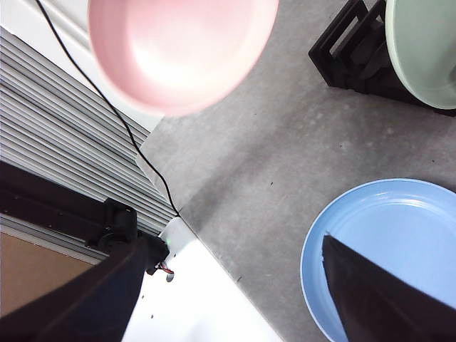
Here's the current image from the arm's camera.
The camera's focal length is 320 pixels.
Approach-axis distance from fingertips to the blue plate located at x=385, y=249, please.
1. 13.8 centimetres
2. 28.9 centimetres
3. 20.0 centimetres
3
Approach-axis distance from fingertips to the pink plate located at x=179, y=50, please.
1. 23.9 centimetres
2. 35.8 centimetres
1
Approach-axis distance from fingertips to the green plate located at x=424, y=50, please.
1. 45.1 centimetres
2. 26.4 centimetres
2
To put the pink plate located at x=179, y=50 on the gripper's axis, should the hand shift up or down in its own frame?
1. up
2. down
1
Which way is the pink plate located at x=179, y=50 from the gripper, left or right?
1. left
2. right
1
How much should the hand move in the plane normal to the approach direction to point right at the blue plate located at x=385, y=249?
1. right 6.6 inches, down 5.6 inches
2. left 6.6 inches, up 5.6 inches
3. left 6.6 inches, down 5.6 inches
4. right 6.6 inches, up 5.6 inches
1
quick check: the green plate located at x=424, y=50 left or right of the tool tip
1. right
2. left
1
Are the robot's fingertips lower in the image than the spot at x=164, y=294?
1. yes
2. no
2
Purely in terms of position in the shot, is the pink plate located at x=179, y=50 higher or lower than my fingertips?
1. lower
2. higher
2
